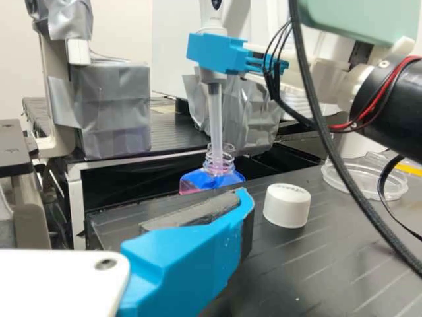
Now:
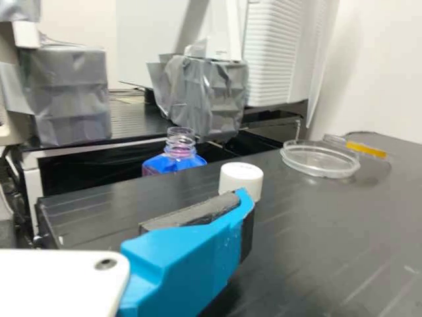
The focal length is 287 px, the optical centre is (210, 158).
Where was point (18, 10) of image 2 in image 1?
[72, 29]
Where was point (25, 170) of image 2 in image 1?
[69, 181]
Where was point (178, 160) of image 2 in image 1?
[217, 177]
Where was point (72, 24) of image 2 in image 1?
[106, 33]
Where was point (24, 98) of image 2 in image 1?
[72, 112]
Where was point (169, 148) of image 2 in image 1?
[208, 163]
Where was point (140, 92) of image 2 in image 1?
[169, 100]
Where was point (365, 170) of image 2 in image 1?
[414, 194]
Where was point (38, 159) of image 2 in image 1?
[81, 171]
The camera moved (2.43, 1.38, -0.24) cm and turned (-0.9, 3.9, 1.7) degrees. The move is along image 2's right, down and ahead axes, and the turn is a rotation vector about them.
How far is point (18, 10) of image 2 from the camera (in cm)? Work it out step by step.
Same point in image 1: (72, 29)
Lens distortion: small
Corrected for the turn = (72, 29) rotated by (0.9, -3.9, -1.7) degrees = (42, 23)
Shift in x = 42 − 18 = 24 px
Pixels from centre = 42 − 210 = -168 px
Depth = (focal length × move right − pixels from centre × move ahead) / shift = (287 × 2.43 − (-168) × (-0.24)) / 24 = (697.41 − 40.32) / 24 = 657.09 / 24 = 27.4 cm
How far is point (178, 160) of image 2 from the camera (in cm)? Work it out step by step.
Same point in image 1: (217, 177)
Lens distortion: small
Corrected for the turn = (217, 177) rotated by (0.9, -3.9, -1.7) degrees = (198, 173)
Shift in x = 198 − 178 = 20 px
Pixels from centre = 198 − 210 = -12 px
Depth = (focal length × move right − pixels from centre × move ahead) / shift = (287 × 2.43 − (-12) × (-0.24)) / 20 = (697.41 − 2.88) / 20 = 694.53 / 20 = 34.7 cm
